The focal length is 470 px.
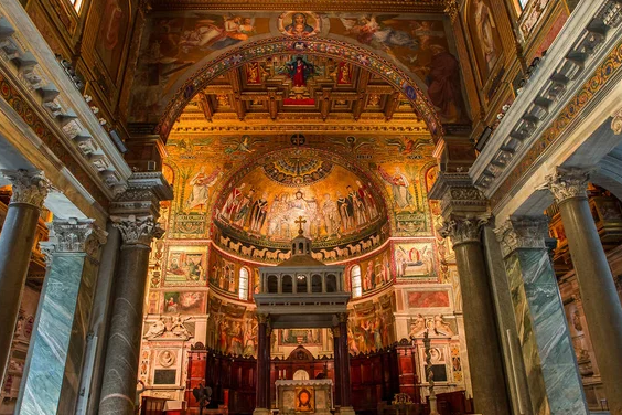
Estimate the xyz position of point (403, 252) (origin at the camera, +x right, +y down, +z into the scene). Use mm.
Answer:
(4037, 1959, 20861)

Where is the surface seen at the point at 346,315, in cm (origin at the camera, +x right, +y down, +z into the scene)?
(113, 338, 1494)

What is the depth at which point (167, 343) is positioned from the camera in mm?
18996

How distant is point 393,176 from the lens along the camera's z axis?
22.0 metres

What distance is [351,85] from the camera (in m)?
19.1

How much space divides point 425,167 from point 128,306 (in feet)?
50.9

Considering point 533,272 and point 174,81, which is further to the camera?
point 174,81

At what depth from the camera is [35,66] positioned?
7283 millimetres

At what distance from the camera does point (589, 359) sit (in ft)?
47.6

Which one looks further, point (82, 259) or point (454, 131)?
point (454, 131)

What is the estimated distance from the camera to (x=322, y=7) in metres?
13.8

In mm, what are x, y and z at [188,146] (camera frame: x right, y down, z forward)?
(-5660, -2817, 21779)

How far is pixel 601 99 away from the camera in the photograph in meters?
7.01

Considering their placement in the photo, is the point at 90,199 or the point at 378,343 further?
the point at 378,343

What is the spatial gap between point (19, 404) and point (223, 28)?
10398 millimetres

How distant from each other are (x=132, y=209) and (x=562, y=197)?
8.98 metres

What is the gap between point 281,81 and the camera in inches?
736

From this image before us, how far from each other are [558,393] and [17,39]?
10.9 metres

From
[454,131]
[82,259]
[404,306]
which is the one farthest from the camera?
[404,306]

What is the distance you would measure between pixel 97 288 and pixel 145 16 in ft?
25.6

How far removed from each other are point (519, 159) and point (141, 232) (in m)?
8.41

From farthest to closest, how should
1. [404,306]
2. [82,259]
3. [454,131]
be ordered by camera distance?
[404,306] > [454,131] > [82,259]

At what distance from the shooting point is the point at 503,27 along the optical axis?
10613 mm
